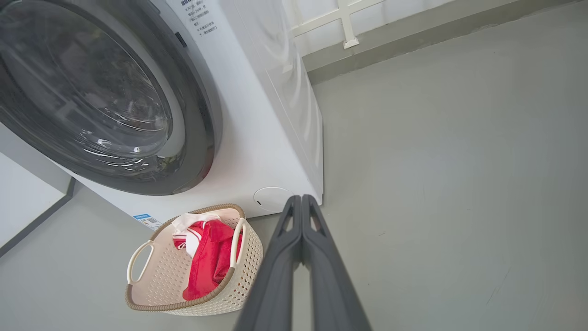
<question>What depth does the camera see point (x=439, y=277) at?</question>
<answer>36.9 cm</answer>
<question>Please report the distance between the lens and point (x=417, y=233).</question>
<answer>43.3 cm</answer>
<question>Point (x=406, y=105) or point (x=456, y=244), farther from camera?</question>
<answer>Point (x=406, y=105)</answer>
